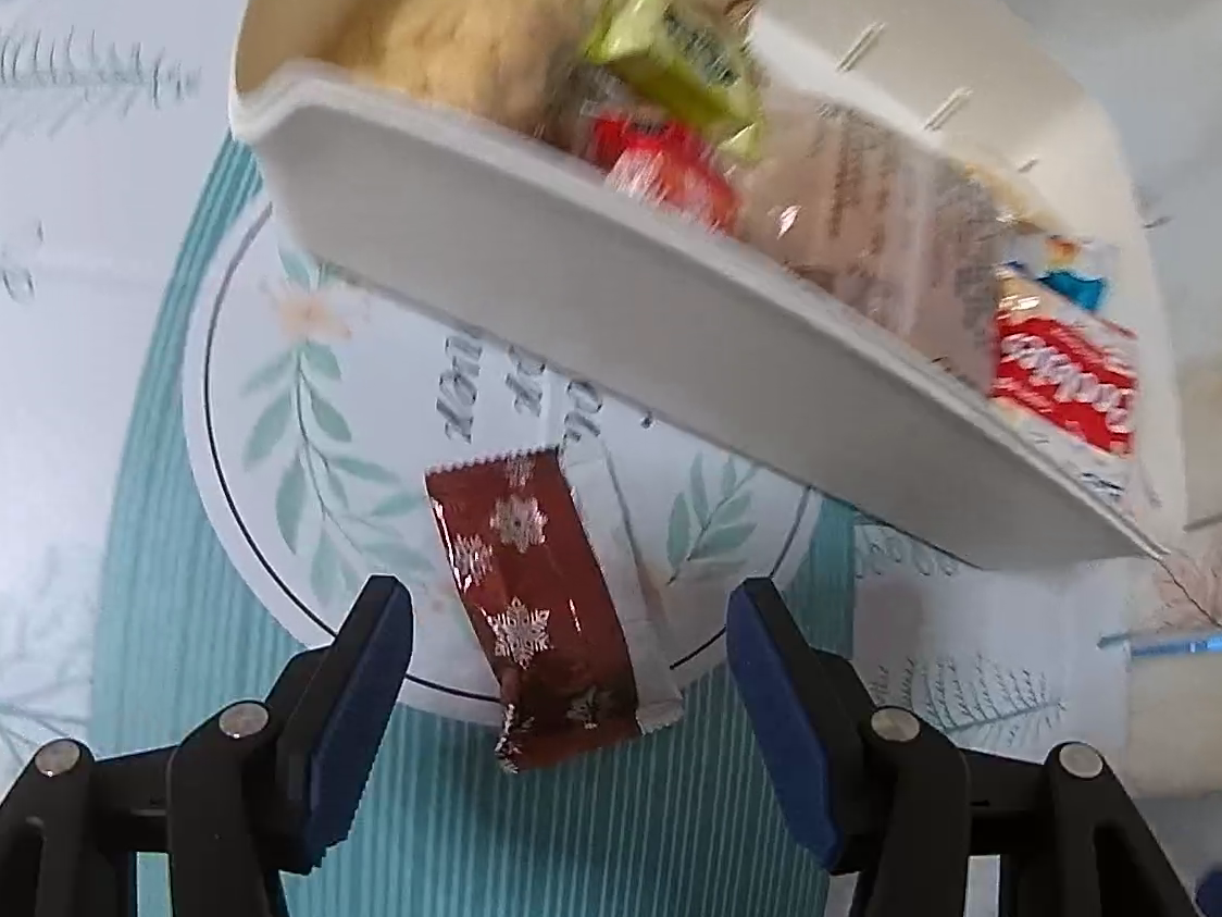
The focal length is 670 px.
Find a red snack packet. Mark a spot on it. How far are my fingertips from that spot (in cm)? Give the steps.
Where the fingertips would meet: at (560, 598), depth: about 13.1 cm
Red snack packet: at (574, 690), depth: about 15.9 cm
Forward = object depth - fingertip depth = 15.9 - 13.1 = 2.8 cm
Right of the fingertips: about 0.3 cm
Down from the fingertips: about 3.2 cm
Distance = sqrt(forward^2 + right^2 + down^2) = sqrt(2.8^2 + 0.3^2 + 3.2^2) = 4.3 cm
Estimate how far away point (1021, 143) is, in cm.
27.6
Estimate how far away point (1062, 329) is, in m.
0.176
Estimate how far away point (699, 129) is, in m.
0.188
